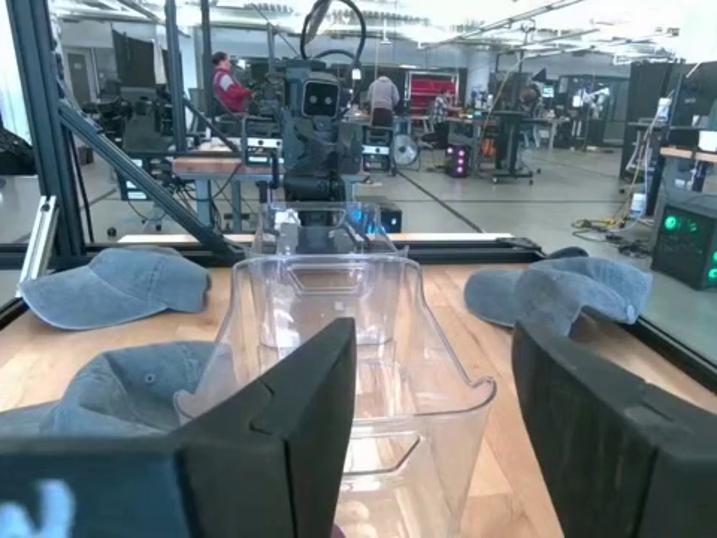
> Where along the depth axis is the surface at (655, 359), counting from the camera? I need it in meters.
About 0.50 m.
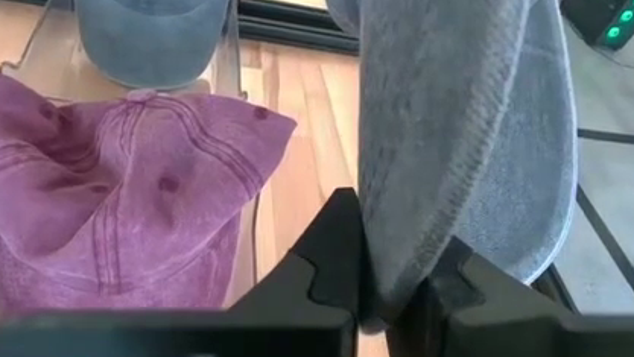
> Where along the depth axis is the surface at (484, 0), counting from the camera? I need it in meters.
About 0.07 m.
